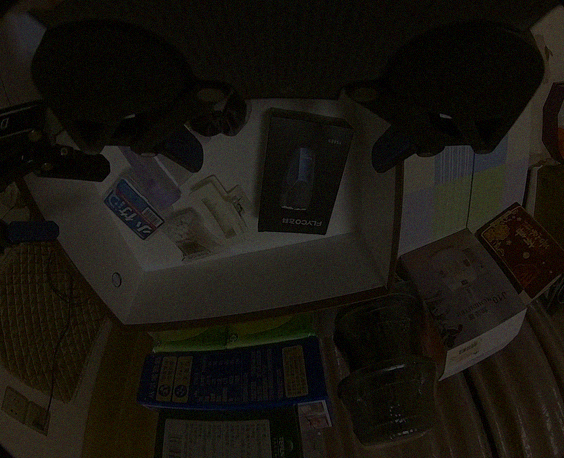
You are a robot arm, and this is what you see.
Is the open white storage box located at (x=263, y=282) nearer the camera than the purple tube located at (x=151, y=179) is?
no
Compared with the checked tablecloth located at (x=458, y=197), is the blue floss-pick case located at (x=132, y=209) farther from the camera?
no
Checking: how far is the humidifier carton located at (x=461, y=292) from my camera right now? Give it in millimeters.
297mm
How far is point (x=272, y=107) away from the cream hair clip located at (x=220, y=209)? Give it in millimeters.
127mm
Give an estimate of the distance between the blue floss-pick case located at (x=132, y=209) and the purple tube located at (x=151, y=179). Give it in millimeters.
48mm
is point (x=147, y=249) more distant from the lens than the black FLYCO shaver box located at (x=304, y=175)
yes
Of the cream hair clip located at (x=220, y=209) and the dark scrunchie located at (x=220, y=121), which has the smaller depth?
the dark scrunchie
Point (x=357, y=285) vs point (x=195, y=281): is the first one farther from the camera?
no
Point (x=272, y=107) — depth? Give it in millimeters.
250mm
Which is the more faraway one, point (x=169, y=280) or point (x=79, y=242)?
point (x=169, y=280)
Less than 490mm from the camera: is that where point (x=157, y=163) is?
yes
